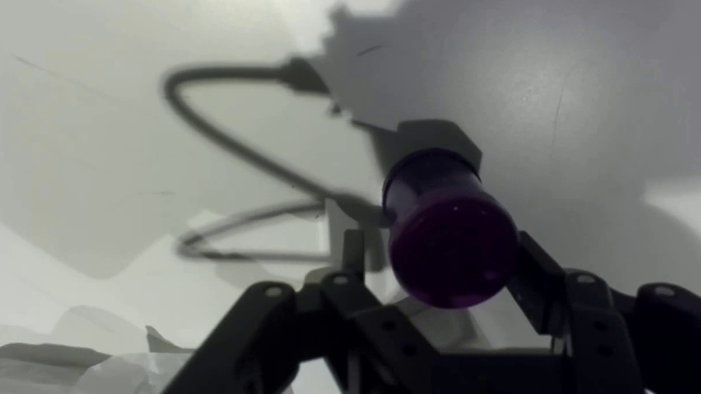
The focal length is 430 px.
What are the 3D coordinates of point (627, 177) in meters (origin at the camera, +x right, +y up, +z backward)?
(0.128, 0.009, -0.195)

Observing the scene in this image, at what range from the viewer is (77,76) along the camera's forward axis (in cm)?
17.7

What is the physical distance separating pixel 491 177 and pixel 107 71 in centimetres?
17.0

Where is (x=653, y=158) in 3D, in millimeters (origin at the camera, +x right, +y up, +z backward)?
(137, 17, -191)

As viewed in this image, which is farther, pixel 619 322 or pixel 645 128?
pixel 645 128

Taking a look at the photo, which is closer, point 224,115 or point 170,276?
point 224,115

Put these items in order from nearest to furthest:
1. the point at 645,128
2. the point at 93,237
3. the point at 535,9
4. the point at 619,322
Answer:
the point at 619,322
the point at 535,9
the point at 645,128
the point at 93,237

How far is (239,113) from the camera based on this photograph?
183 mm

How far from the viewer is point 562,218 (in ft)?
0.67

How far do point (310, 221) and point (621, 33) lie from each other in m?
0.15

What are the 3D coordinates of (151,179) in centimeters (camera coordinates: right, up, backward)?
(-9.1, 0.8, -19.7)

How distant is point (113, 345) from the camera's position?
23.9 centimetres

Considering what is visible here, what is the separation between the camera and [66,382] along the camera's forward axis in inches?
9.37

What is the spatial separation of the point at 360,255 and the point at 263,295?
3.9 centimetres

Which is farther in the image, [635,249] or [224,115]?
[635,249]

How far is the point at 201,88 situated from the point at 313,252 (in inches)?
3.61

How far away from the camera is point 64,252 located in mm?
214

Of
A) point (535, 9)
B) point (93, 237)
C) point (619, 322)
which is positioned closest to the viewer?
point (619, 322)

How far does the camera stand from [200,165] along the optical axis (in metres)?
0.19

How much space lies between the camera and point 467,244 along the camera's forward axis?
148 mm

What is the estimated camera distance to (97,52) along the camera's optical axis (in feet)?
0.56

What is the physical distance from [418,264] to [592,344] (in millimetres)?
68

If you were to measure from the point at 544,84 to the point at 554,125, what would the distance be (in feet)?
0.06
